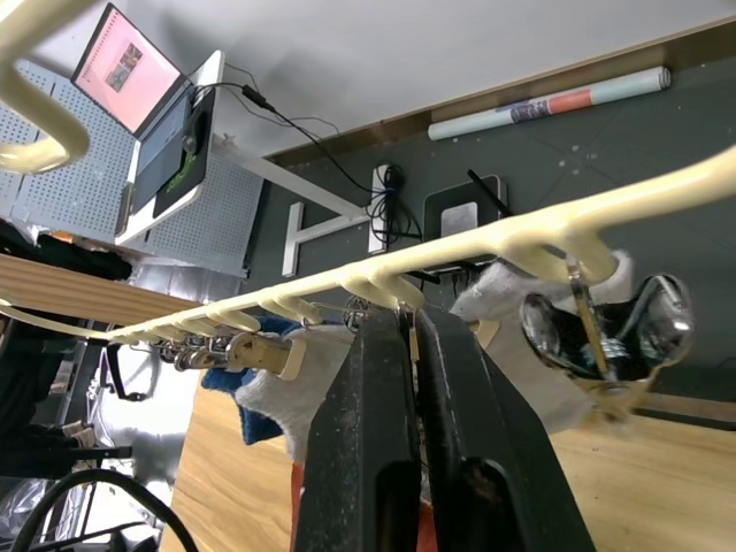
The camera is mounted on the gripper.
> I'm trying to tell which is farther from the camera, the spot at (165, 64) or the spot at (630, 215).
The spot at (165, 64)
> How much distance separates the camera from the spot at (446, 213)?
1.210m
> How much distance separates the camera from the spot at (673, 91)?
0.992m
> So is the spot at (673, 108) further from the camera than 2m, would you say?
No
> What's the distance to the spot at (610, 99) from the camera position?
1.066m
> Range to the spot at (129, 36)?
1.085m
